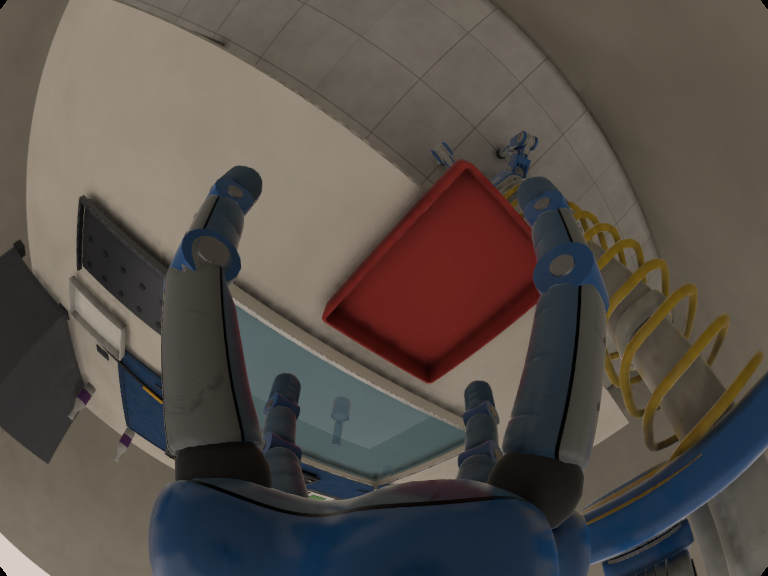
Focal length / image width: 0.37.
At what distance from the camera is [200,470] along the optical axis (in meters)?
0.03

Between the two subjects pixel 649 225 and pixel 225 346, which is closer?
pixel 225 346

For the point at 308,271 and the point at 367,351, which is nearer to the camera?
the point at 308,271

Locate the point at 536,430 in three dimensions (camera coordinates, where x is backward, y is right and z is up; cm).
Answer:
(-4.1, 2.6, -2.5)

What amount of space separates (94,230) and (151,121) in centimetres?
33.4

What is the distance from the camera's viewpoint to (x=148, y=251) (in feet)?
1.60

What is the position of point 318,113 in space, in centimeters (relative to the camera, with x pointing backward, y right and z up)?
(-36.3, -9.7, 26.0)

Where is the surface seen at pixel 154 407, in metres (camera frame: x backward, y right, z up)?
(-0.850, -0.961, -0.500)

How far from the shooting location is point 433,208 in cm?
43.6

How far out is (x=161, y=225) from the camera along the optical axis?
1.494 feet

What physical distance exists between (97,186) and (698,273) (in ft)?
7.66

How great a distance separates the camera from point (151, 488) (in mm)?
1753

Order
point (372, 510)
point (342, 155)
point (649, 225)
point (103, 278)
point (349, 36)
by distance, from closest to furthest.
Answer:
1. point (372, 510)
2. point (342, 155)
3. point (103, 278)
4. point (349, 36)
5. point (649, 225)

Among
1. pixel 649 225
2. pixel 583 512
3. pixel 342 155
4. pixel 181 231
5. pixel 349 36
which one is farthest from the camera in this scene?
pixel 649 225

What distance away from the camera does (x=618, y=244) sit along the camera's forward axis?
386 mm

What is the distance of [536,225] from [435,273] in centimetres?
41.9

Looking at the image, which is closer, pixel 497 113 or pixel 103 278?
pixel 103 278

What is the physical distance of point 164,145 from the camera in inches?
14.61

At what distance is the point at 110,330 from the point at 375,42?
4.606 ft

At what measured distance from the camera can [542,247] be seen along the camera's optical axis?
0.237 feet

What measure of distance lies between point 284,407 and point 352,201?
359 millimetres

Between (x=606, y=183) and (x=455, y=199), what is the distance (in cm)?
124.1

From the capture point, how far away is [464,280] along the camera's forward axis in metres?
0.50
